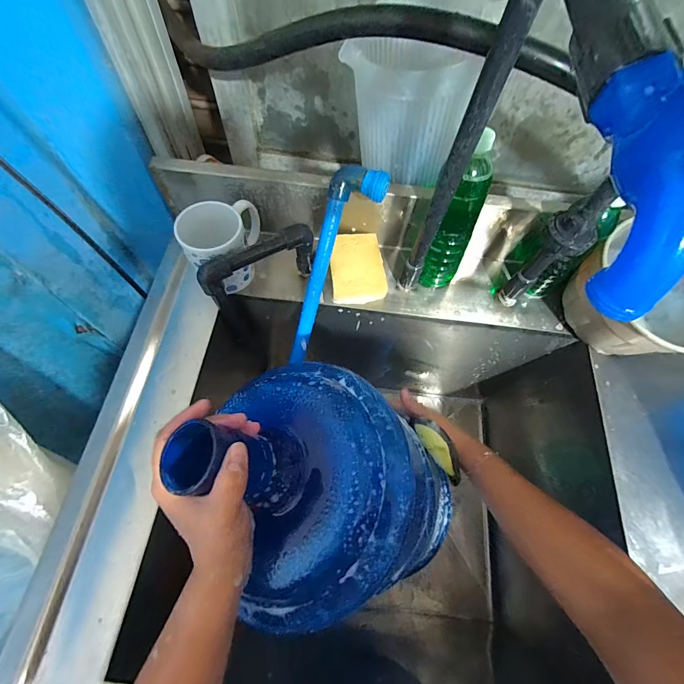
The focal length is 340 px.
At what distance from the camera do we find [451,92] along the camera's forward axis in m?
0.339

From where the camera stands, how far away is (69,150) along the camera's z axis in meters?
0.481

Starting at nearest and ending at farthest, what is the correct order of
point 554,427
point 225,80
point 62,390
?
point 225,80 < point 62,390 < point 554,427

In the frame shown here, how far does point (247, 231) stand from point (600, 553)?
0.568 meters

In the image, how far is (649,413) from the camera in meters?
0.439

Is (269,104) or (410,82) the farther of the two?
(269,104)

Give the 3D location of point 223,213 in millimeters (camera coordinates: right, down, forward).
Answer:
(-145, -158, 420)

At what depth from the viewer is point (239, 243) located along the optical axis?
0.424 m

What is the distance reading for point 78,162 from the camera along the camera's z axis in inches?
19.41

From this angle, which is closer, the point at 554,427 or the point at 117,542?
the point at 117,542

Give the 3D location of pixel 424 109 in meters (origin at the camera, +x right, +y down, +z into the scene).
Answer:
(0.086, -0.243, 0.356)

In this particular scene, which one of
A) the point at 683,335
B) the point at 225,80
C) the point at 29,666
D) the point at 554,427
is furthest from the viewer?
the point at 554,427

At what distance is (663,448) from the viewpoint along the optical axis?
420mm

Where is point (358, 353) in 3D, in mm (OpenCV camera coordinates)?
(40, 28, 811)

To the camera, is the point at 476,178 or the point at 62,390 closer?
the point at 476,178

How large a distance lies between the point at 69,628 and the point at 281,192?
525 millimetres

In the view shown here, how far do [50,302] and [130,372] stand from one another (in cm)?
21.5

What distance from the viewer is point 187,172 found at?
1.486 feet

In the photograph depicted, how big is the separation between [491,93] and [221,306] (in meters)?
0.375

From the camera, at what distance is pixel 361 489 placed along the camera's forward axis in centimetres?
29.3

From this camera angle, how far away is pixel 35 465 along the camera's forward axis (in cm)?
41.9

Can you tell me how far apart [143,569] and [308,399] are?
0.817ft

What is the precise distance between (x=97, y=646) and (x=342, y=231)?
53.9 cm
